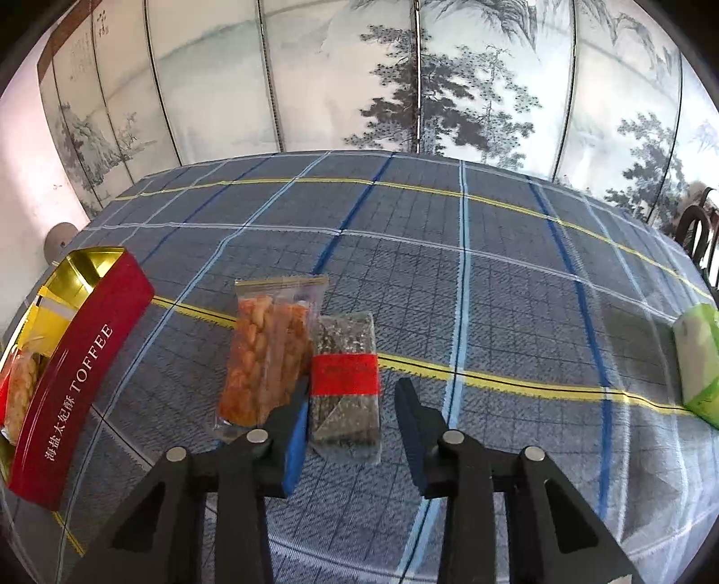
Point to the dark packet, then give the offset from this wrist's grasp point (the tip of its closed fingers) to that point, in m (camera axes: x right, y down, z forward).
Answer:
[345, 382], offset (-0.004, -0.009, -0.025)

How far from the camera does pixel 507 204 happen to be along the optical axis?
10.26 inches

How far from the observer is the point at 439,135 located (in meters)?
0.680

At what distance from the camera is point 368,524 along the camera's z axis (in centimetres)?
9.4

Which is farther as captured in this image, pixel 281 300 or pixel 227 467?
pixel 281 300

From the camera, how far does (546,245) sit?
21.1 centimetres

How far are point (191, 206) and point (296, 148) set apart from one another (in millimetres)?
709

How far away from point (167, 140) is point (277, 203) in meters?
1.099

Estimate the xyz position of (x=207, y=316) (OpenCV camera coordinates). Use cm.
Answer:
(-10.4, 0.4, 17.7)

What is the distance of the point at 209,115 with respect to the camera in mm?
752

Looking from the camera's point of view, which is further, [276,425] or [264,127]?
[264,127]

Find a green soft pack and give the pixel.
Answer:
(699,360)

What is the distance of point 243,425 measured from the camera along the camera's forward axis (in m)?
0.110

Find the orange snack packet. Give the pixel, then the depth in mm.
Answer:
[268,355], 130 mm

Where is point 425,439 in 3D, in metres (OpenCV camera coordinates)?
(0.022, 0.040, 0.077)

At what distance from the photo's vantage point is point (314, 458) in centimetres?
11.6

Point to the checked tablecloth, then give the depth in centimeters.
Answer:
[494, 292], 17.5 centimeters

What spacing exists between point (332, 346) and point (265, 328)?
47 millimetres

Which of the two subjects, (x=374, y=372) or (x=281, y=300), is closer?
(x=374, y=372)

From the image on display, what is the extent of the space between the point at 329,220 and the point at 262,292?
0.365 ft

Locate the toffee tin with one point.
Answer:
[86, 360]

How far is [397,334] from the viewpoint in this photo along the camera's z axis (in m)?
0.159
